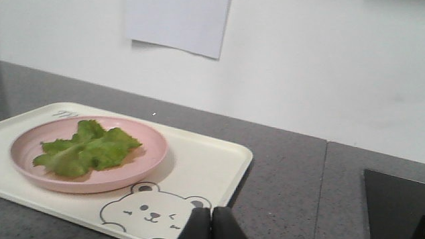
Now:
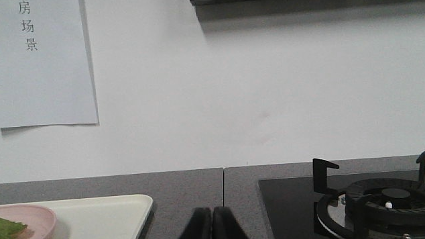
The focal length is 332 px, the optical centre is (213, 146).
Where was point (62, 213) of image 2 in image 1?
[170, 141]
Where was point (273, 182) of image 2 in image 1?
[380, 177]
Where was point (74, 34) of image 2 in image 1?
out of view
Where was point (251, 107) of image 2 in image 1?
[384, 86]
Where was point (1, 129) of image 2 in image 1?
[132, 41]
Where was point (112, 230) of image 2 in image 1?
[211, 174]
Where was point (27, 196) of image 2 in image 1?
[140, 110]
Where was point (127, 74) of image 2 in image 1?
[261, 15]
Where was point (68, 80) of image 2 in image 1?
[202, 8]
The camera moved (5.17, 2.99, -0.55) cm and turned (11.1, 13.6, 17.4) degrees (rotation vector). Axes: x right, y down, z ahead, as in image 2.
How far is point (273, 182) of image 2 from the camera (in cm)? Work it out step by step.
Match in image 1: (380, 177)
Lens distortion: small
Without the rotation = (380, 177) rotated by (-11.1, -13.6, -17.4) degrees = (304, 200)
Disparity in x = 304 - 273 = 31 px
Pixels from centre = 304 - 213 = 91 px
Depth = (focal length * move right - pixels from centre * move ahead) / disparity = (332 * 5.17 - 91 * (-0.55)) / 31 = (1716.44 - (-50.05)) / 31 = 1766.49 / 31 = 57.0 cm
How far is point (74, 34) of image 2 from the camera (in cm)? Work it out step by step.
Match in image 1: out of view, so can't triangulate
Depth by eye ≈ 62.9 cm
